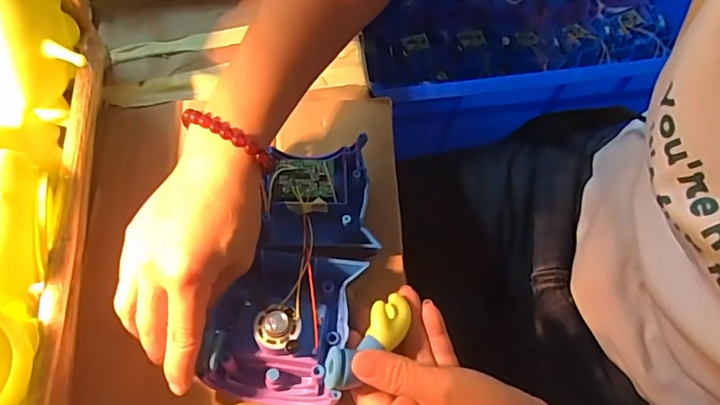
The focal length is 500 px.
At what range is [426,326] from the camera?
0.313m

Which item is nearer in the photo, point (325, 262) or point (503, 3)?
point (325, 262)

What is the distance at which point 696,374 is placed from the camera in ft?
1.088

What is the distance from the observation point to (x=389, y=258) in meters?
0.346

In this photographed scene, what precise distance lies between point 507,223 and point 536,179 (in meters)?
0.052

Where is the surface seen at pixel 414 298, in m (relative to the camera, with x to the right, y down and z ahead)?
(0.033, 0.060, 0.317)

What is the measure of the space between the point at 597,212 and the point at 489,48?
1.503 ft

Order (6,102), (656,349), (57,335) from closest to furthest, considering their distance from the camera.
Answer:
(57,335), (6,102), (656,349)

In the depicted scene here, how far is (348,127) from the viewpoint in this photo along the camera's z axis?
38.5 cm

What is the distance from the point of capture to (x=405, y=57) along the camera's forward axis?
2.618 ft

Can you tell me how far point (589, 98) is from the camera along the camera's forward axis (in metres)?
0.572

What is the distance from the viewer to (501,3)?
87.6 cm

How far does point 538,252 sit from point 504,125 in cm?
17.0

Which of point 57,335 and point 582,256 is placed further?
point 582,256

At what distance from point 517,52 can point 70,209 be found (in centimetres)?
73.4

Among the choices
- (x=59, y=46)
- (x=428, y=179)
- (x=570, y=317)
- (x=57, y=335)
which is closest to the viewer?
(x=57, y=335)

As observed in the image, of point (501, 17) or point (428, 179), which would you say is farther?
point (501, 17)

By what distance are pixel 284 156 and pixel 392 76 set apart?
47.5 centimetres

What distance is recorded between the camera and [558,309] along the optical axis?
1.427 ft

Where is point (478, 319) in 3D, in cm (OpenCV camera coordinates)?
(12.1, 12.1, 52.5)

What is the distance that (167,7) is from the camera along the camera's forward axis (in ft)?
1.409

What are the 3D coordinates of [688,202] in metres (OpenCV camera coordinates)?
(0.171, 0.000, 0.274)

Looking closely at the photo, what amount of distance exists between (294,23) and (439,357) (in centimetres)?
21.6
